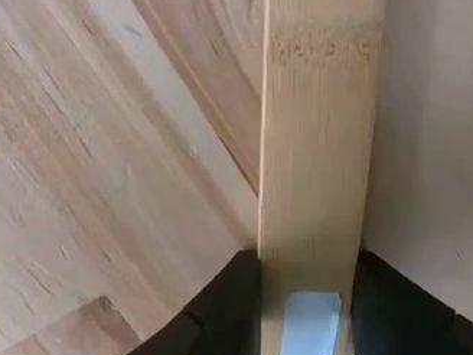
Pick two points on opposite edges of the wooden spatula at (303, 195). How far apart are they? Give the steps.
Actual size: about 2.0 cm
Edges: (259, 194), (365, 197)
Apparent size = sqrt((365 - 259)^2 + (197 - 194)^2) = 106 px
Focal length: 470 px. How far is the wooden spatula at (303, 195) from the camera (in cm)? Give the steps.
Depth = focal length * actual size / apparent size = 470 * 2.0 / 106 = 8.9 cm
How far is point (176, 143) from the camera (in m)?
0.093
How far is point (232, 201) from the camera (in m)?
0.097
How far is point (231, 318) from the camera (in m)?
0.073
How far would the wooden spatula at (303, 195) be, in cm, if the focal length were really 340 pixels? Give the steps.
Depth = focal length * actual size / apparent size = 340 * 2.0 / 106 = 6.4 cm
